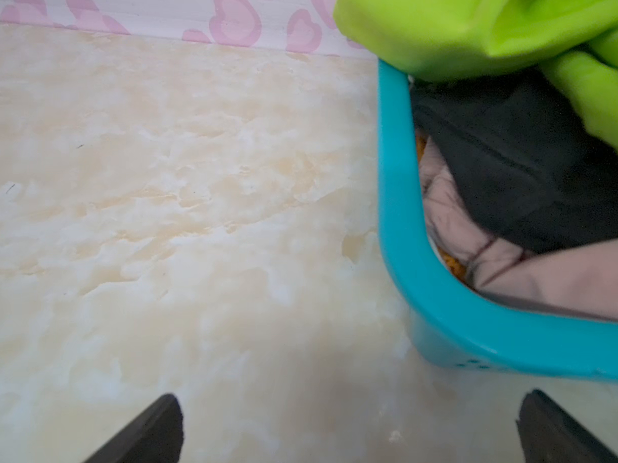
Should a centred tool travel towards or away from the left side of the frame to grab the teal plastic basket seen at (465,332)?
Away from

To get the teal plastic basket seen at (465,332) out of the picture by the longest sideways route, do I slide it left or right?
Left

